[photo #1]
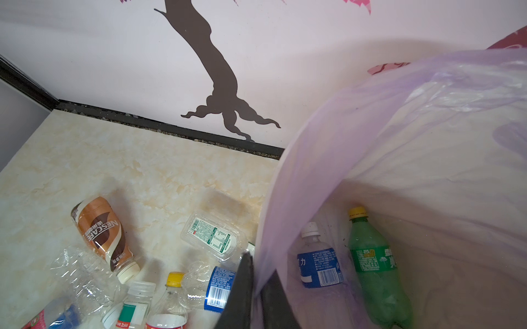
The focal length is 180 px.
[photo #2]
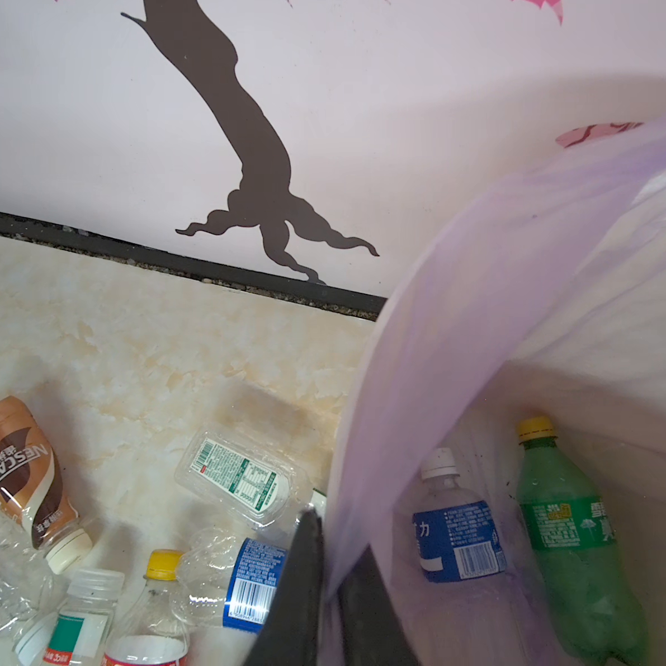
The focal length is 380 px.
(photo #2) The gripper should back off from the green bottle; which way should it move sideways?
Left.
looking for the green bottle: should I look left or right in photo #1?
Right.
